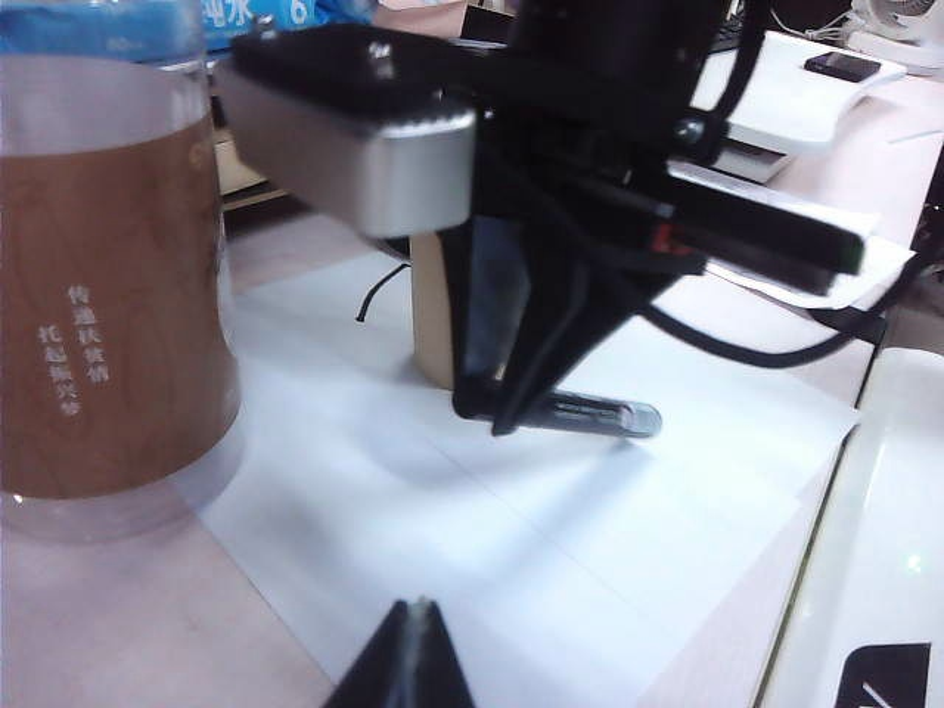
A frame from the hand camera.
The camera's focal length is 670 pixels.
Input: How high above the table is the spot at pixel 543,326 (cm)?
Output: 11.1cm
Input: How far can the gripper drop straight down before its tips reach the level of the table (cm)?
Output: 12.8cm
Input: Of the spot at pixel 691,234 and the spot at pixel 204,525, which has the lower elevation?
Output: the spot at pixel 204,525
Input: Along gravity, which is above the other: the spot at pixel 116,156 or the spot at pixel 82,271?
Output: the spot at pixel 116,156
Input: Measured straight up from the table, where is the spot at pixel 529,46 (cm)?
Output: 18.0cm
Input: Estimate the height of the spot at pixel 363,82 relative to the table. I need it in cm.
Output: 18.0cm
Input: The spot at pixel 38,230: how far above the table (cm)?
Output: 12.7cm
